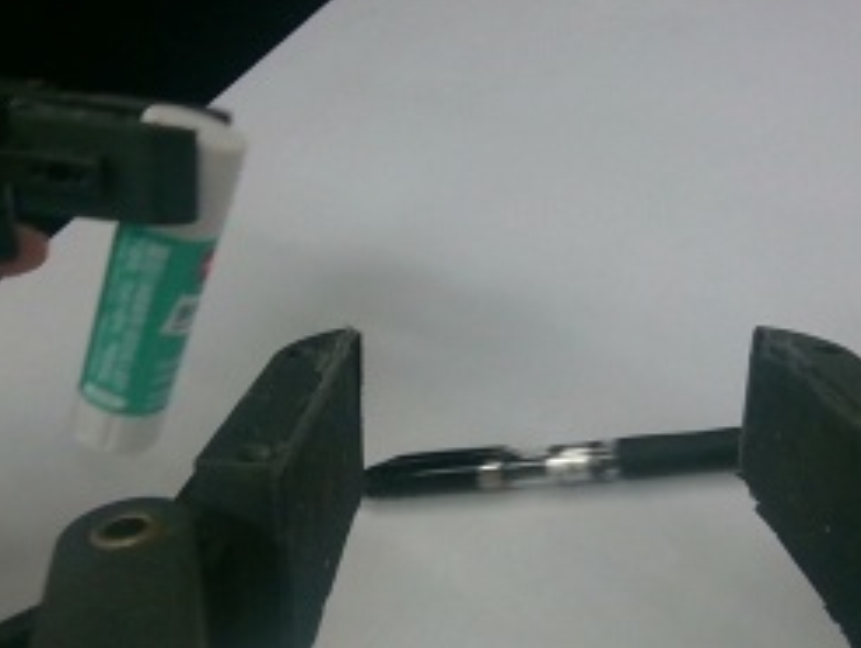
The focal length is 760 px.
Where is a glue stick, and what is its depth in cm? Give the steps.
Location: (159, 260)
Opposite edges: (106, 269), (201, 293)
Span in pixels = √((201 − 106)² + (293 − 269)²) = 98 px
True span ≈ 2.4 cm
Distance = focal length × true span / span in pixels = 760 × 2.4 / 98 = 18.6 cm
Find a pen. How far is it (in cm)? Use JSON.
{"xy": [638, 457], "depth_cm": 21.6}
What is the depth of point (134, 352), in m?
0.20
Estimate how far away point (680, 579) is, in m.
0.20
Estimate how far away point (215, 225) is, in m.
0.20
